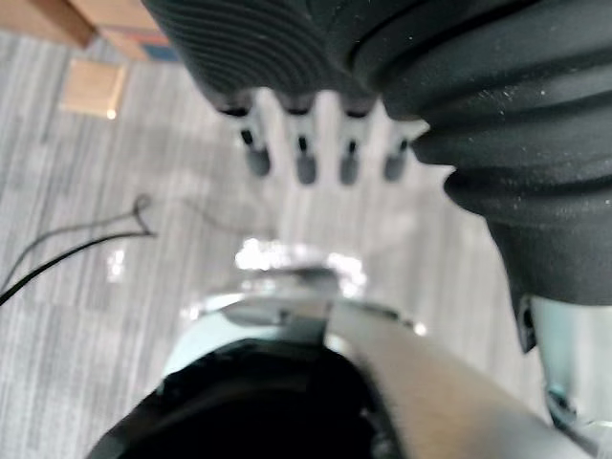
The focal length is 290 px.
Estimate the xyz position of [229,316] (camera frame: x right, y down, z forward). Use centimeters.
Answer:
(-5.1, 4.8, 17.1)

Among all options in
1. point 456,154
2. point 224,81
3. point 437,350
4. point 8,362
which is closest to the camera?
point 456,154

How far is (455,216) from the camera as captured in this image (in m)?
0.607

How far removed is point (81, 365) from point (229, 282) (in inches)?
11.56

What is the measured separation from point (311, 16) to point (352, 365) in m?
0.132

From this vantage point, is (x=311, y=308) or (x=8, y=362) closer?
(x=311, y=308)

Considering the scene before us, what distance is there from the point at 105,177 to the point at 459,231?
28.77 inches

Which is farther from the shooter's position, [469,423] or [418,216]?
[418,216]

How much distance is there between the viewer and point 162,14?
0.067m

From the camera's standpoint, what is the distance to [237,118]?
11.5 centimetres

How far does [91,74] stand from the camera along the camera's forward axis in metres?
0.586

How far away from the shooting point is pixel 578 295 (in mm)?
65

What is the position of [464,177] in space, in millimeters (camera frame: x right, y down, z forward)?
(36, -14, 70)

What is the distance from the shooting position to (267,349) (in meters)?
0.149

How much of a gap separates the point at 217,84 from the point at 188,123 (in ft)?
1.912

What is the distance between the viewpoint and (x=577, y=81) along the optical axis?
0.155ft

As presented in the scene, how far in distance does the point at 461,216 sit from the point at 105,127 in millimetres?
752

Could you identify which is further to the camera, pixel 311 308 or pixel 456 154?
pixel 311 308

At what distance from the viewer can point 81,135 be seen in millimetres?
583

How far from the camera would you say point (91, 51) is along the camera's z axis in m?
0.571

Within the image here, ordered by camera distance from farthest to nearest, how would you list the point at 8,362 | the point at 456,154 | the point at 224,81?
1. the point at 8,362
2. the point at 224,81
3. the point at 456,154

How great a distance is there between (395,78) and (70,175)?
0.727 meters

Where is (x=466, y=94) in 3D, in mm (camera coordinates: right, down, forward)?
(29, -27, 56)
